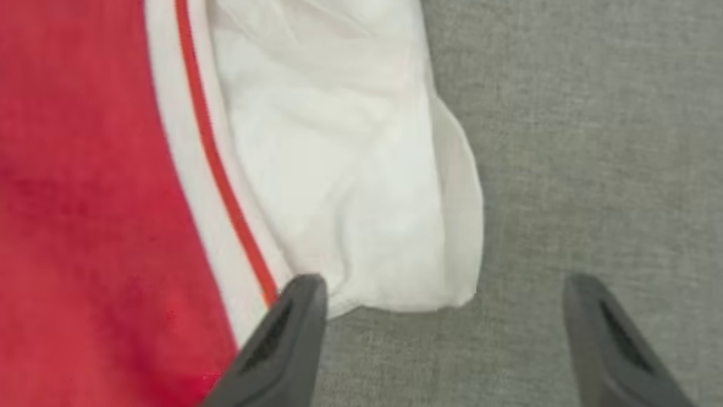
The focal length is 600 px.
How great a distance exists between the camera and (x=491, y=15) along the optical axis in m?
0.185

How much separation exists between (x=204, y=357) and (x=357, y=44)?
0.299ft

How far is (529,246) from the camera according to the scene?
0.162 metres

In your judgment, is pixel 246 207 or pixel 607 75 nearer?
pixel 246 207

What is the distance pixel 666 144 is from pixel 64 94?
0.172 meters

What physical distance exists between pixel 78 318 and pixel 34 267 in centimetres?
1.7

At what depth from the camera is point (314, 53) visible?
0.550 ft

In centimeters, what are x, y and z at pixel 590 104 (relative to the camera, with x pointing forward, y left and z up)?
(17.5, -6.9, 3.0)

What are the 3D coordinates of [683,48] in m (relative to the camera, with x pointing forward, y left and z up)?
(0.183, -0.102, 0.050)

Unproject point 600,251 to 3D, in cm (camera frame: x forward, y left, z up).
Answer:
(16.2, -6.8, -1.3)

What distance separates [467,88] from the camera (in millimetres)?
177

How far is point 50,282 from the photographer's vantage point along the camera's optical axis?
6.03 inches

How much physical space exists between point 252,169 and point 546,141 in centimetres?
8.4

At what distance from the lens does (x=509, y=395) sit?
0.494 feet

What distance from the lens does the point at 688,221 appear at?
0.540 ft

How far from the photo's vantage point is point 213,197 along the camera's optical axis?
15.8 centimetres

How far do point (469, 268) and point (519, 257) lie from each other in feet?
0.083

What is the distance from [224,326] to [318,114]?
2.35 inches

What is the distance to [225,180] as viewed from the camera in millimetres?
159
